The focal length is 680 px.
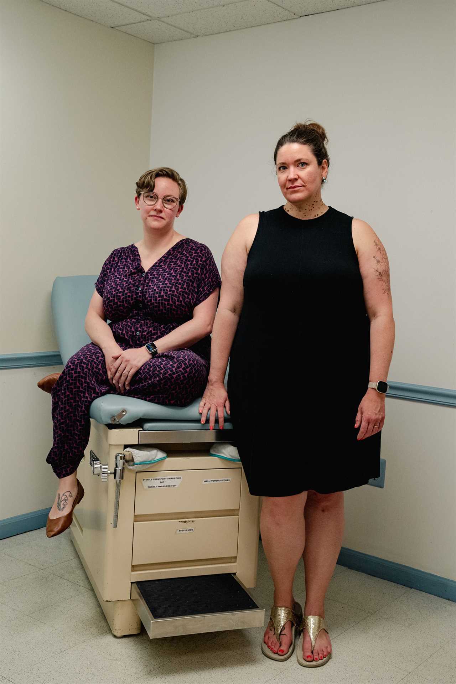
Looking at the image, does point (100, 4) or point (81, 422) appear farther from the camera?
point (100, 4)

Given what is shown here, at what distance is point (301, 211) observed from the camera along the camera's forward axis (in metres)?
2.02

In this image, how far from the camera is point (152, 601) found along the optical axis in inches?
76.4

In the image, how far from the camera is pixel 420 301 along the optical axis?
2.53 m

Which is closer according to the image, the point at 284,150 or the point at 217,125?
the point at 284,150

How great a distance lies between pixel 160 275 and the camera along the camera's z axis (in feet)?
7.66

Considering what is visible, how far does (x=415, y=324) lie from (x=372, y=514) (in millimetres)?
786

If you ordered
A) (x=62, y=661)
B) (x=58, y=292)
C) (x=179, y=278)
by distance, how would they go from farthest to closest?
1. (x=58, y=292)
2. (x=179, y=278)
3. (x=62, y=661)

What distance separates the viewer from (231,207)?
309 centimetres

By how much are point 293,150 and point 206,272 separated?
58cm

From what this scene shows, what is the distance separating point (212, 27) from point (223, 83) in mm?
238

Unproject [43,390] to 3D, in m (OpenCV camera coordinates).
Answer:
(-0.68, 0.18, 2.51)

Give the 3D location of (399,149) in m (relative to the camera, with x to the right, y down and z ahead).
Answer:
(0.64, -0.72, 2.54)

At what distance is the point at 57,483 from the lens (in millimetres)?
3055

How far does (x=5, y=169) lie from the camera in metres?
2.73

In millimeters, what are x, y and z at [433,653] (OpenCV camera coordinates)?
(632, 959, 2098)

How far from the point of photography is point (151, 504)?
2.05 meters

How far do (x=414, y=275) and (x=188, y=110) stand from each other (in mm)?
1397

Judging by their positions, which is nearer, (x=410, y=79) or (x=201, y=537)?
(x=201, y=537)

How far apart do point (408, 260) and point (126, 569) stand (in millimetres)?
1477

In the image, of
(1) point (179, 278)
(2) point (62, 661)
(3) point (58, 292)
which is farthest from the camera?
(3) point (58, 292)

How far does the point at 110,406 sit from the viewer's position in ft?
6.64

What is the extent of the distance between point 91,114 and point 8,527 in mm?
1830
